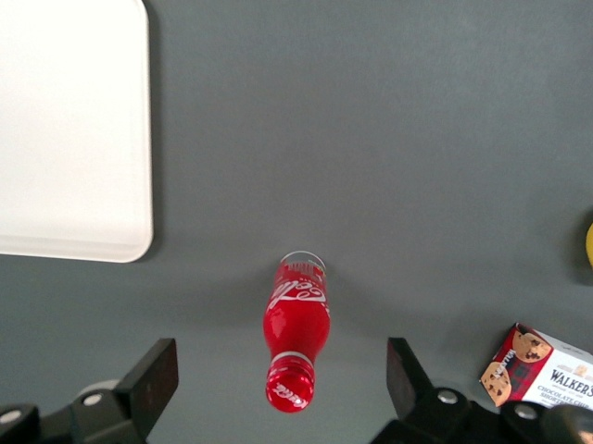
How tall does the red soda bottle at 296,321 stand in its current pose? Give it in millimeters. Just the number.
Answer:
183
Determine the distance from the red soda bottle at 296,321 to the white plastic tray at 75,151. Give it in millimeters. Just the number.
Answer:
283
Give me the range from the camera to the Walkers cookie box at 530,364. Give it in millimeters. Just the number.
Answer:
358
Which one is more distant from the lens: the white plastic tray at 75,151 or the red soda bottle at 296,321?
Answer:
white plastic tray
